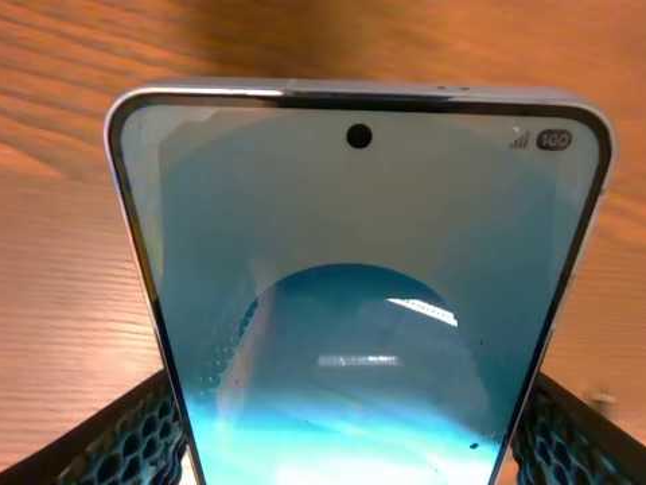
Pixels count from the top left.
1. What depth would a depth sensor at the camera report for the phone located at [361, 297]?
(a) 4.5 cm
(b) 7.3 cm
(b)
2. What depth would a depth sensor at the camera report for the surface at [565, 26]?
(a) 53.5 cm
(b) 26.4 cm
(c) 6.4 cm
(d) 13.0 cm
(b)
3. What depth would a depth sensor at the camera report for the surface at [226, 344]?
(a) 8.0 cm
(b) 3.6 cm
(c) 5.4 cm
(a)
4. What depth would a depth sensor at the camera report for the surface at [351, 404]?
(a) 8.6 cm
(b) 17.9 cm
(a)
5. What depth would a depth sensor at the camera report for the surface at [86, 322]?
(a) 42.1 cm
(b) 23.7 cm
(b)
